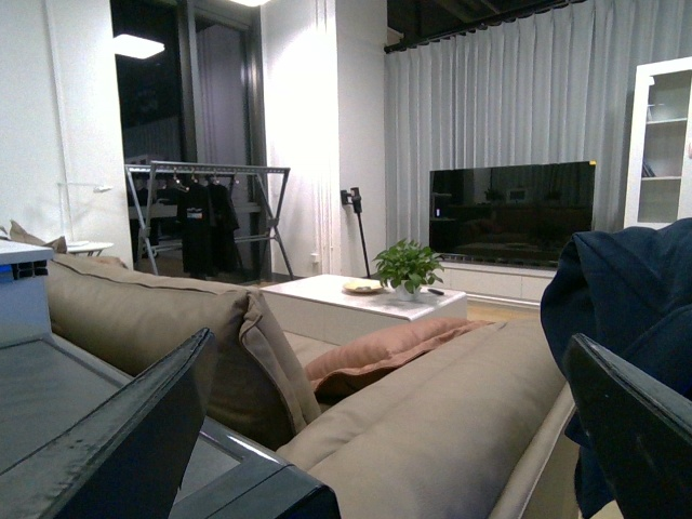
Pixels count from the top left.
> How far is the spot at pixel 285,500 located from the spot at pixel 491,386 in inches?
about 19.9 in
> I want to know how far the brown sofa at 431,411 is from the camera. Give it in inches. If it isn't there, say "N/A".
about 22.4 in
